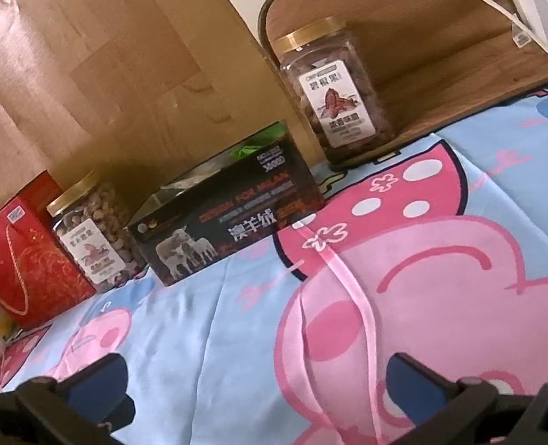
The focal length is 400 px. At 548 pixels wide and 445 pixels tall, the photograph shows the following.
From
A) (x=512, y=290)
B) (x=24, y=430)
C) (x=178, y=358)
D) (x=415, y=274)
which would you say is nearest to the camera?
(x=24, y=430)

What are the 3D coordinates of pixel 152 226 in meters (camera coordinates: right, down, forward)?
(-0.121, 0.003, 0.385)

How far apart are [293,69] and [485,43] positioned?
0.29m

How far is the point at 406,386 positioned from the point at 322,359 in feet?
0.36

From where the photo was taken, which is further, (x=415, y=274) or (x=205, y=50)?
(x=205, y=50)

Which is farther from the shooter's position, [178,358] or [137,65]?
[137,65]

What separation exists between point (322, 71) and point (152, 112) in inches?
10.35

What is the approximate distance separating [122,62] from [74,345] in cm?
38.6

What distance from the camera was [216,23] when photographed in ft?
1.59

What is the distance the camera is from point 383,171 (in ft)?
1.26

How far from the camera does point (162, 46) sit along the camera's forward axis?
1.628 feet

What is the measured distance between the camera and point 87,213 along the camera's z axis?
0.47 m

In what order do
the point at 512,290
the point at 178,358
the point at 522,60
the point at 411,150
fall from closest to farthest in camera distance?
the point at 512,290, the point at 178,358, the point at 411,150, the point at 522,60

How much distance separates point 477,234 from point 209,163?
333 millimetres

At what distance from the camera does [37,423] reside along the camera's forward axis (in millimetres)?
64

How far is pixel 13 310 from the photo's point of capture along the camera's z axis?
0.51 metres

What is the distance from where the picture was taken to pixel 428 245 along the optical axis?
25.2cm

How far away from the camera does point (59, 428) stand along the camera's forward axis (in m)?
0.06

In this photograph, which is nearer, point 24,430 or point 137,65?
point 24,430

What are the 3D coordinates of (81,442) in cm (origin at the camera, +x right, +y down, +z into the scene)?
(-3.5, 3.9, 5.8)

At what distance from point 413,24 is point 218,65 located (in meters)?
0.27

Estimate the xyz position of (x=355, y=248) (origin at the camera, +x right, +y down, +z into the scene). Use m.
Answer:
(0.061, 0.018, 0.293)

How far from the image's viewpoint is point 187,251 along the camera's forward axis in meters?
0.40
